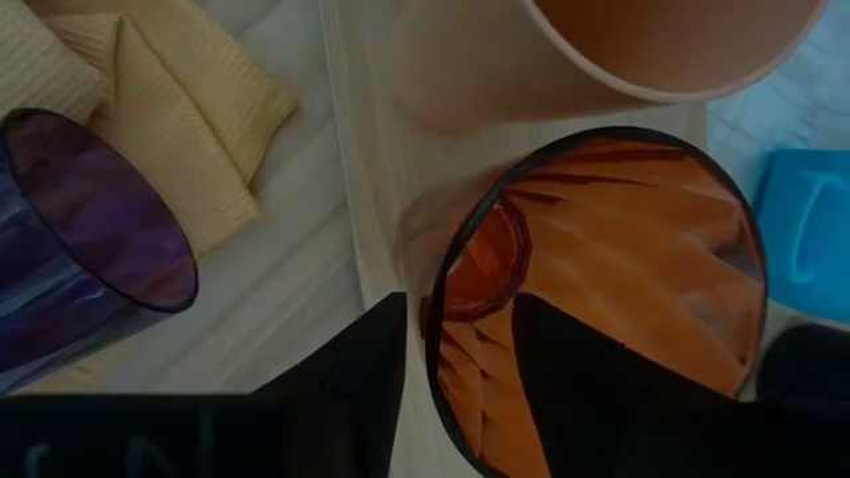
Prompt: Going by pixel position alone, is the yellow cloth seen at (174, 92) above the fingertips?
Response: Yes.

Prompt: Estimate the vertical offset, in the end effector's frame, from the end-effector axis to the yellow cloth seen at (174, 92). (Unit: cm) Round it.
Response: 5 centimeters up.

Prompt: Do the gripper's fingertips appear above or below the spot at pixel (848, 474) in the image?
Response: Above.

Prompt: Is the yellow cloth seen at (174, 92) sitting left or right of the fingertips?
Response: Left.

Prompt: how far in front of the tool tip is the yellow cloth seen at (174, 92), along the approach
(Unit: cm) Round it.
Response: Approx. 11 centimeters.

